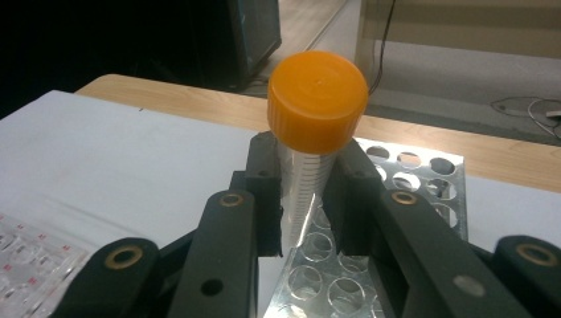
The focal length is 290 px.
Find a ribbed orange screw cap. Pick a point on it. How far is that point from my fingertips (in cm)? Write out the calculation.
Where the fingertips would meet: pixel (302, 175), depth: about 11.2 cm
Ribbed orange screw cap: pixel (318, 89), depth: about 6.2 cm
Forward = object depth - fingertip depth = 6.2 - 11.2 = -5.0 cm
Right of the fingertips: about -0.1 cm
Down from the fingertips: about -2.1 cm
Distance = sqrt(forward^2 + right^2 + down^2) = sqrt((-5.0)^2 + (-0.1)^2 + (-2.1)^2) = 5.4 cm
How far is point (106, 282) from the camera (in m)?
0.051
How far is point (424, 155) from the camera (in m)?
0.227
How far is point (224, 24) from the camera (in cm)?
136.1
